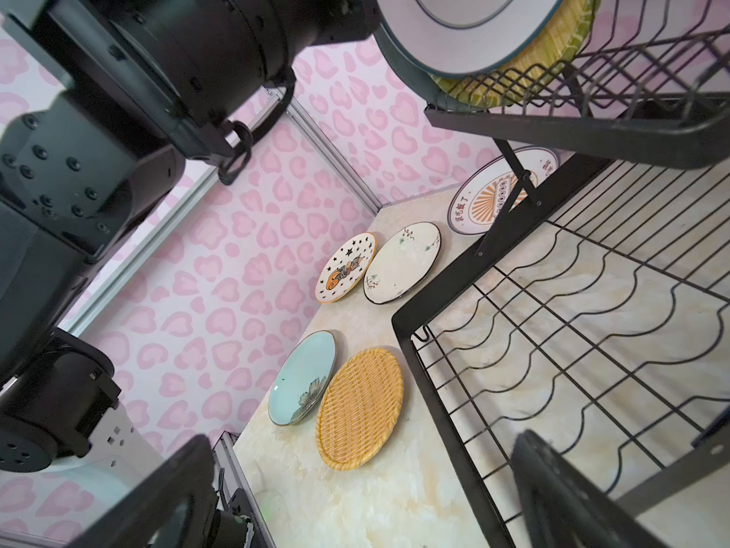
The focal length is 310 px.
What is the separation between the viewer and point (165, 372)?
2.305 feet

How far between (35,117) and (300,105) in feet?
2.551

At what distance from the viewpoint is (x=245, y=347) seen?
2.619ft

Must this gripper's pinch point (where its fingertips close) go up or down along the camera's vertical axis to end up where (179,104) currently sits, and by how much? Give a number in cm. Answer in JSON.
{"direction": "up", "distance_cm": 12.5}

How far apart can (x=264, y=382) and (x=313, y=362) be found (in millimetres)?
257

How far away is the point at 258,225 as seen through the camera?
2.660 ft

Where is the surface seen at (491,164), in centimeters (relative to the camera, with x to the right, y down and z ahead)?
(25.1, -20.5, 61.9)

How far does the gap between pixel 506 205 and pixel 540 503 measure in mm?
380

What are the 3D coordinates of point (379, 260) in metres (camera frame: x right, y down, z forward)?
(0.033, -0.028, 0.709)

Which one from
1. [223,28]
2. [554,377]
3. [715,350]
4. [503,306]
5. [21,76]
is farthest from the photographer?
[21,76]

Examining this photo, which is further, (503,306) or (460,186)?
(460,186)

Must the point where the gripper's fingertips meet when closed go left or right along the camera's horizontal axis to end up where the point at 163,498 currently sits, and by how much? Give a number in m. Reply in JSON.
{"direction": "left", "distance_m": 0.046}

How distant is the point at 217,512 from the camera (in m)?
0.466

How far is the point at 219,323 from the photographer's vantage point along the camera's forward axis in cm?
76.3

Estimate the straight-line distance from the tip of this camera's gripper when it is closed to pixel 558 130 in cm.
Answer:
17.4

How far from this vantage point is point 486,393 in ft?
1.142

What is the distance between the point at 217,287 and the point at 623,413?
0.774 metres

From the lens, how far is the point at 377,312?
621 mm

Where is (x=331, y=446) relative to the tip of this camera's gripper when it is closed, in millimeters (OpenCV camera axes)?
(-50, 195, 372)

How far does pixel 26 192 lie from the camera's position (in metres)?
0.153

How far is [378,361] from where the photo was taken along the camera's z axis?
0.505 meters

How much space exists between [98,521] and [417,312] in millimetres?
411

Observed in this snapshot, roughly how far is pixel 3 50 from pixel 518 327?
38.09 inches

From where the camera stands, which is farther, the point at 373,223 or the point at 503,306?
the point at 373,223

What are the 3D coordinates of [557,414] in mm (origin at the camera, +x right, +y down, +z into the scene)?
(179, 123, 289)

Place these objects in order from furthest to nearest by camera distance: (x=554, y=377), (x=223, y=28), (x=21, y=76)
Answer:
(x=21, y=76) → (x=554, y=377) → (x=223, y=28)

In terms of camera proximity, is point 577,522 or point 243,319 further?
point 243,319
